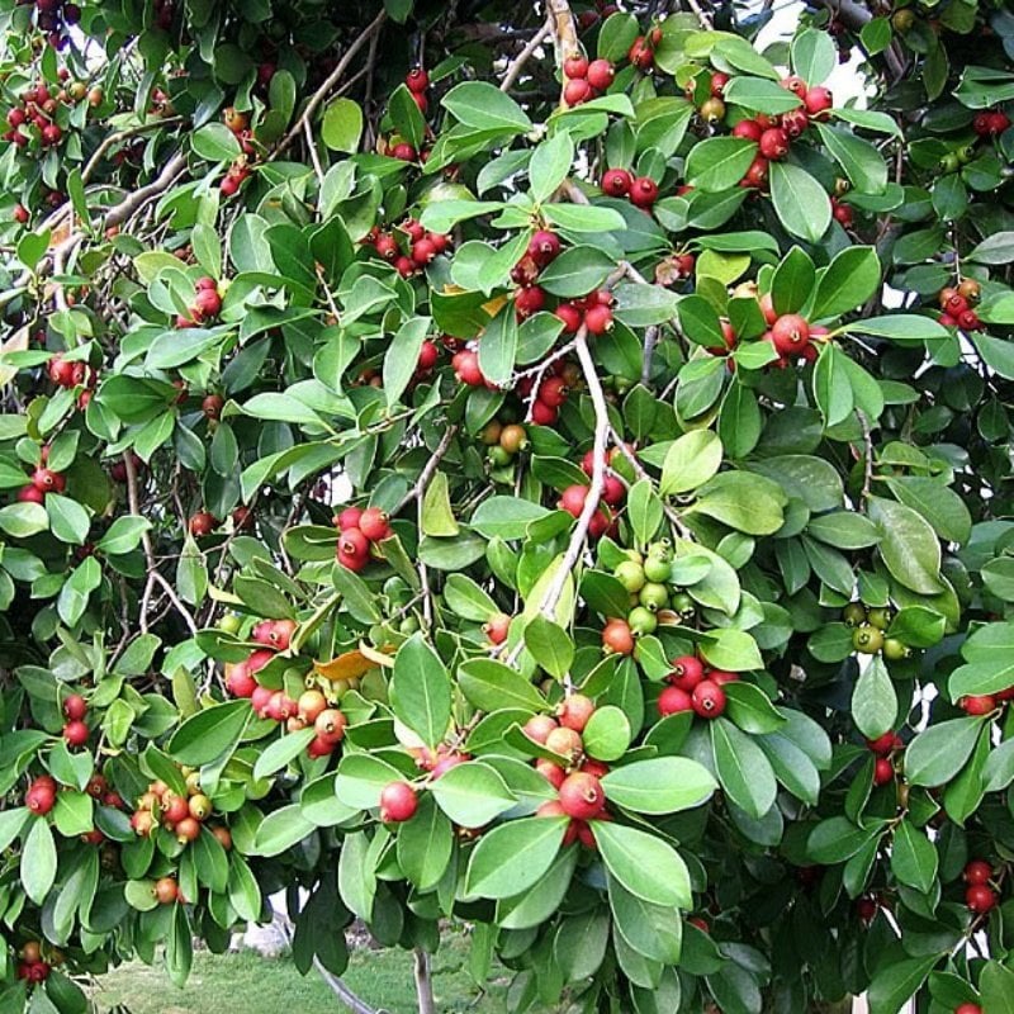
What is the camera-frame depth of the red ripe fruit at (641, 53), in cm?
151.6
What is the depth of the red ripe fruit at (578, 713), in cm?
83.1
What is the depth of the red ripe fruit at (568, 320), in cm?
112.3
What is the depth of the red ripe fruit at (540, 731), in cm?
82.9
